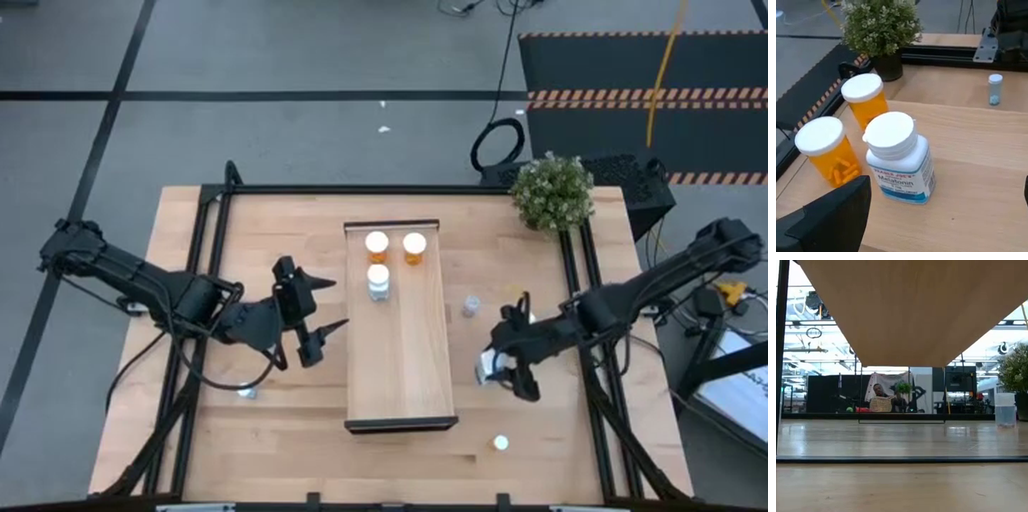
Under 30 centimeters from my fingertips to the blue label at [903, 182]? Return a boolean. true
